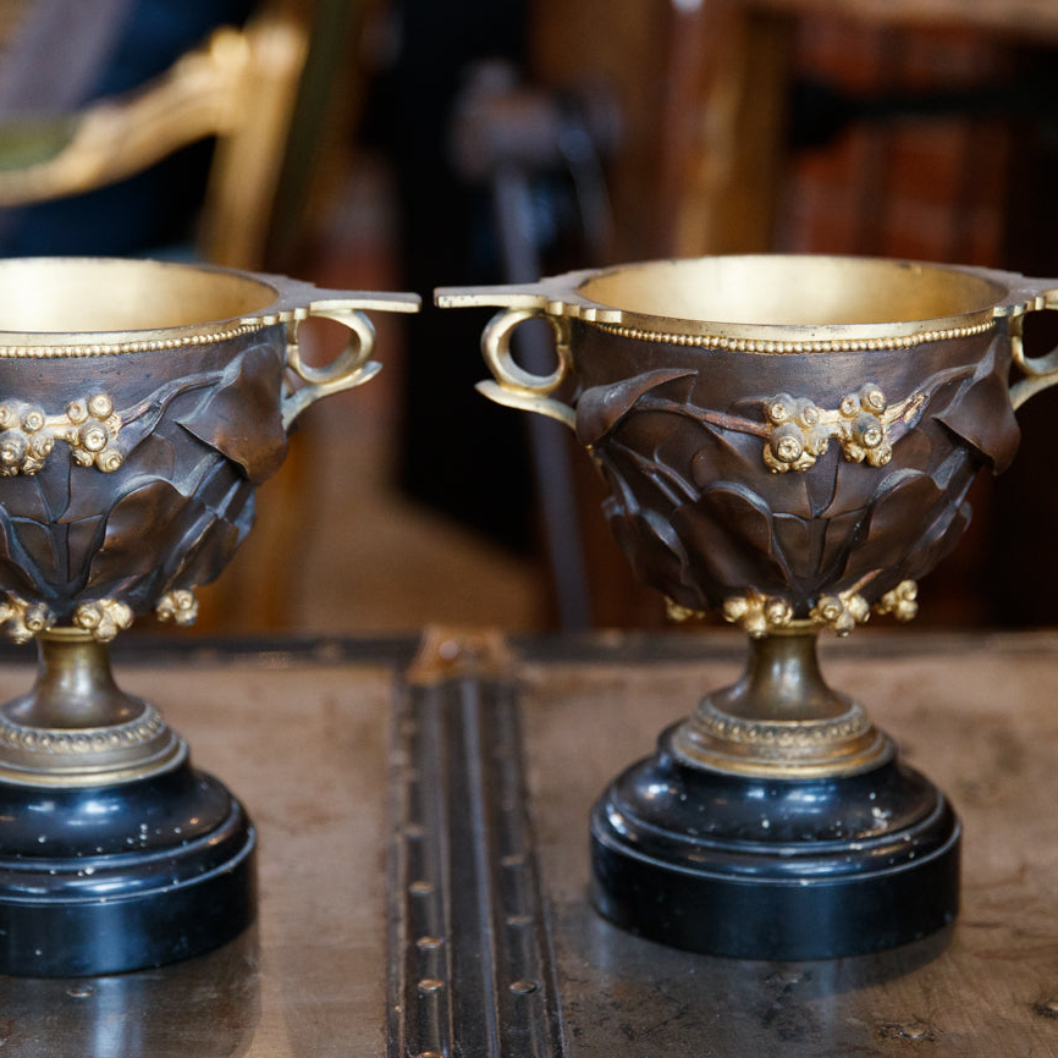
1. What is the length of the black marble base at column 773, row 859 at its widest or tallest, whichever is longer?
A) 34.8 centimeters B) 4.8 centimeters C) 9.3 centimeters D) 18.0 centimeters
C
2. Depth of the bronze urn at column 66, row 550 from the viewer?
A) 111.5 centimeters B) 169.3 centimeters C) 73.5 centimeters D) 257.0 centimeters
C
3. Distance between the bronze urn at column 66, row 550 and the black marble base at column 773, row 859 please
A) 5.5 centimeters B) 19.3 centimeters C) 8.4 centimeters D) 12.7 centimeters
B
